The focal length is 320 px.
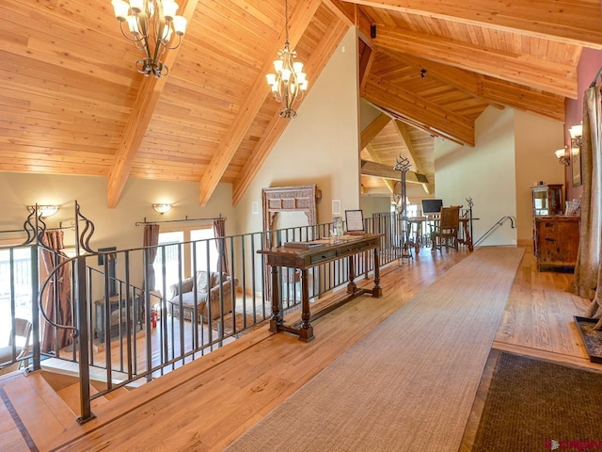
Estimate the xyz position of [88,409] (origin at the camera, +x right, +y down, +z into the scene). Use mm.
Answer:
(-1203, 1038, 1804)

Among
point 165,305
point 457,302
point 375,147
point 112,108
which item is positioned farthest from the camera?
point 375,147

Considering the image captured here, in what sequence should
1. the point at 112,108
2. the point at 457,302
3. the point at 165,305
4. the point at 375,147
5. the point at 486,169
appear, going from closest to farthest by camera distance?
the point at 165,305, the point at 457,302, the point at 112,108, the point at 486,169, the point at 375,147

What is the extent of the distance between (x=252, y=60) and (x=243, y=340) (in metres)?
5.15

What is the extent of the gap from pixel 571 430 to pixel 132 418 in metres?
2.32

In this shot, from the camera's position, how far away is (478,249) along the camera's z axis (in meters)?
7.66

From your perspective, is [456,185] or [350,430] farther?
[456,185]

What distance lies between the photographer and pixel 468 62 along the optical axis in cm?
496

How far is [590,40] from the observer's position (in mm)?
3045

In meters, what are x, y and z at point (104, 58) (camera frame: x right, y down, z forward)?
(-2.80, -2.39, 4.55)

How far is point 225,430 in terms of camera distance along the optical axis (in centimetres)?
169

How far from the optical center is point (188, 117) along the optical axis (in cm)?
612

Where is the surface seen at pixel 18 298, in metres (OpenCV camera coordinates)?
(-4.86, 1.24, 5.46)

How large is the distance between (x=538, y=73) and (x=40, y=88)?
714 centimetres

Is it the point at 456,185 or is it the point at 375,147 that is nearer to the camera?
the point at 456,185

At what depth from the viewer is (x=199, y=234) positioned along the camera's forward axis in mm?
8508

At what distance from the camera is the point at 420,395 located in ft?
6.31

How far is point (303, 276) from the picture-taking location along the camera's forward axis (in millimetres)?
2768

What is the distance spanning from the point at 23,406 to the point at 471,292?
4400 mm

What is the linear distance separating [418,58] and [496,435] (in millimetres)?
6535

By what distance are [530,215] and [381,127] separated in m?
4.59

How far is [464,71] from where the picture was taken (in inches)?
269

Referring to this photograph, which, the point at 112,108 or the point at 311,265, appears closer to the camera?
the point at 311,265
